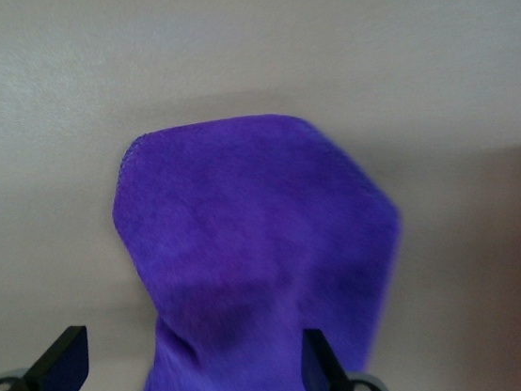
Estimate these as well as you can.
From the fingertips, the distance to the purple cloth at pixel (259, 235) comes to six centimetres.
